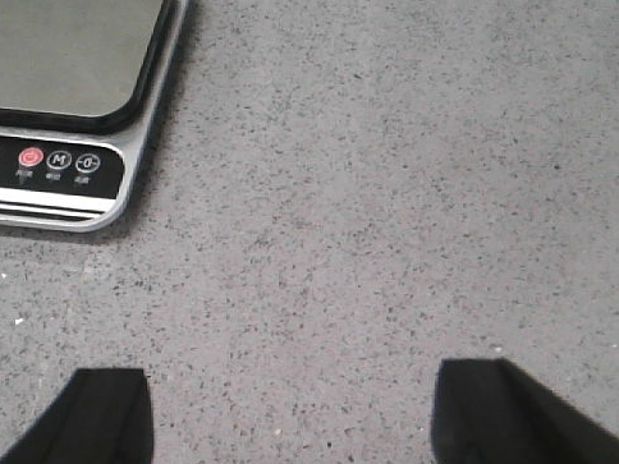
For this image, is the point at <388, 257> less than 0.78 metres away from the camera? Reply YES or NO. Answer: YES
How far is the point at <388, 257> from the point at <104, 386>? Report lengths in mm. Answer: It's about 235 millimetres.
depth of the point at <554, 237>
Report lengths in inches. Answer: I'd say 13.0 inches.
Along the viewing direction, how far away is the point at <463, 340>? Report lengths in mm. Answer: The depth is 295 millimetres.
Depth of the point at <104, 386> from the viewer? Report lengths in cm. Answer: 9.4 centimetres from the camera.
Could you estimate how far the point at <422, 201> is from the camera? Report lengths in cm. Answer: It's about 33.9 centimetres away.
